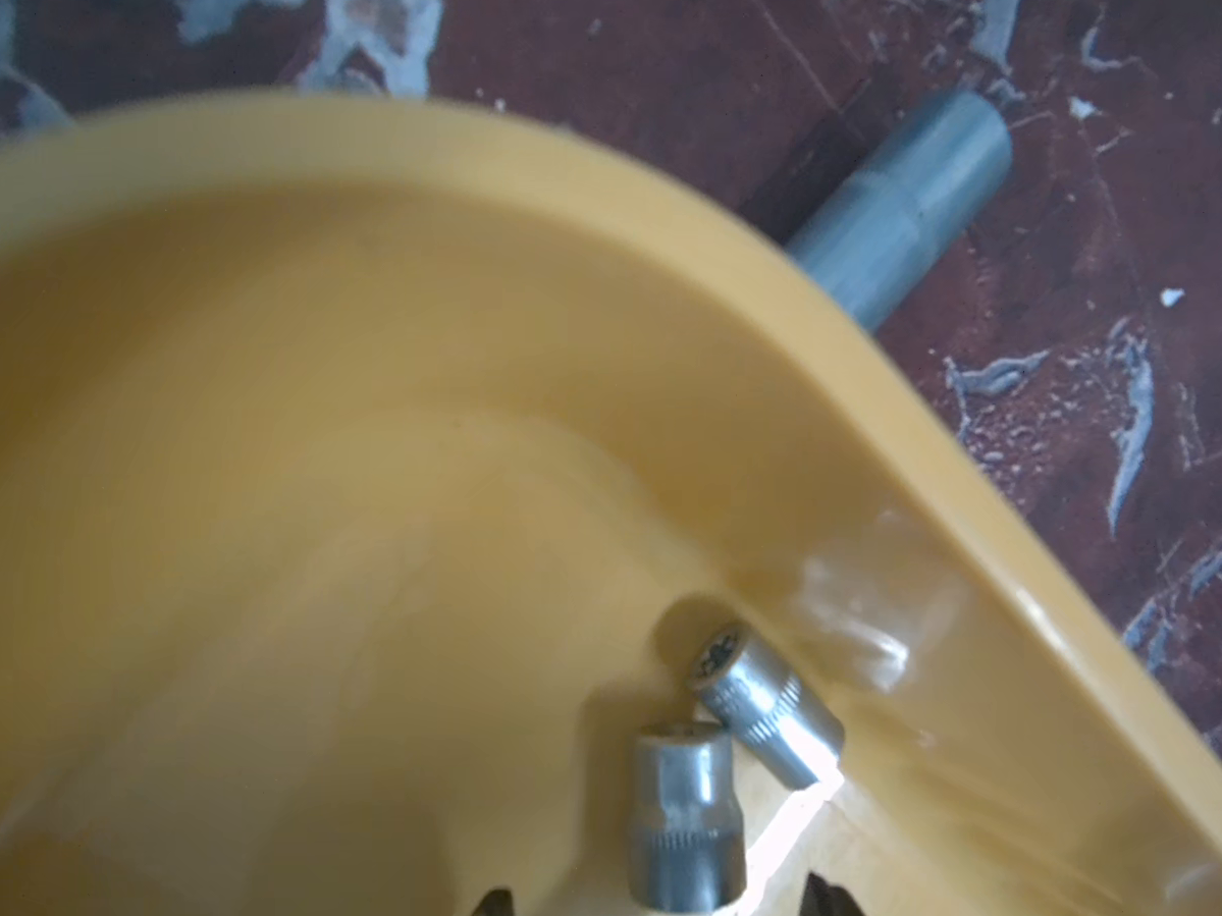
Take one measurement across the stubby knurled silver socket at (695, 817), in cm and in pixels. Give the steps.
Physical size: about 1.7 cm
Endpoints: (632, 817), (742, 817)
Size in pixels = 742 - 632 = 110 px
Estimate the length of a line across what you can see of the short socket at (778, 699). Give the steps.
Physical size: about 1.3 cm
Endpoints: (740, 739), (800, 678)
Size in pixels = sqrt((800 - 740)^2 + (739 - 678)^2) = 86 px
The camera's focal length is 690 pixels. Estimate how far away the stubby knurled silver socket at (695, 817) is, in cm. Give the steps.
Depth = focal length * physical size / size in pixels = 690 * 1.7 / 110 = 10.7 cm
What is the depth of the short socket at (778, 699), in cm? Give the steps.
Depth = focal length * physical size / size in pixels = 690 * 1.3 / 86 = 10.4 cm
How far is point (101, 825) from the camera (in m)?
0.097
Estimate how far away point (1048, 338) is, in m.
0.136
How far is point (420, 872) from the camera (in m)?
0.107
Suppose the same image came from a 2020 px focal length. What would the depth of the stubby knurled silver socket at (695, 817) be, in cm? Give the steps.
Depth = focal length * physical size / size in pixels = 2020 * 1.7 / 110 = 31.2 cm
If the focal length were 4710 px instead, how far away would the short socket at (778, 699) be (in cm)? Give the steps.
Depth = focal length * physical size / size in pixels = 4710 * 1.3 / 86 = 71.2 cm
